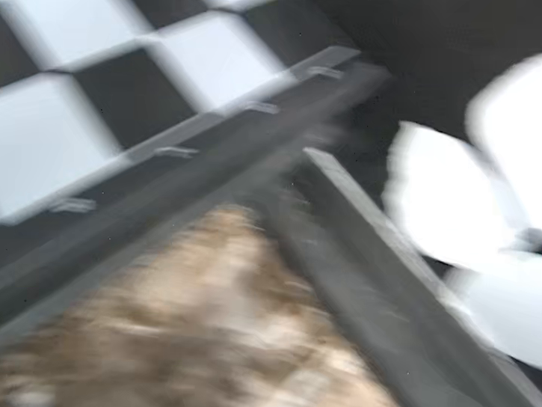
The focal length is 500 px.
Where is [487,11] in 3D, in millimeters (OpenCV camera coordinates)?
(88, -75, 218)

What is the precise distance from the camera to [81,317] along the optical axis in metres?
0.168

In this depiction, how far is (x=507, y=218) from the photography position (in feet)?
0.838

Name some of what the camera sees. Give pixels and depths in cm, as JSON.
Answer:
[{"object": "chequered board", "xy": [32, 1], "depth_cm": 17.3}]

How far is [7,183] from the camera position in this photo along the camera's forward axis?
13.8 cm

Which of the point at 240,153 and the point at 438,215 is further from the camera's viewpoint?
the point at 438,215

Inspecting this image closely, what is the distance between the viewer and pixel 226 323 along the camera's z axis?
188mm

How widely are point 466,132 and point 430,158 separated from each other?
2.2 cm

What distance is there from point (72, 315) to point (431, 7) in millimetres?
193

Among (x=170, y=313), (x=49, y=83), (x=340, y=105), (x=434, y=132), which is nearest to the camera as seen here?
(x=49, y=83)

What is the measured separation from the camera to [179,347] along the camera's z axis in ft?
0.581

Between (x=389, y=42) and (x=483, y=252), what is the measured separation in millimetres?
108

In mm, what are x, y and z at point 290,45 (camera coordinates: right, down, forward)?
(7, -63, 213)

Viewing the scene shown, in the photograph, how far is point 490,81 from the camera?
0.230 metres

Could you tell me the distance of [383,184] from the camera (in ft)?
0.956

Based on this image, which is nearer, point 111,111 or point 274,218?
point 111,111

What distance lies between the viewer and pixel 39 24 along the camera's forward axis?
16.9cm

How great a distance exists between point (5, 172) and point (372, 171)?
203mm
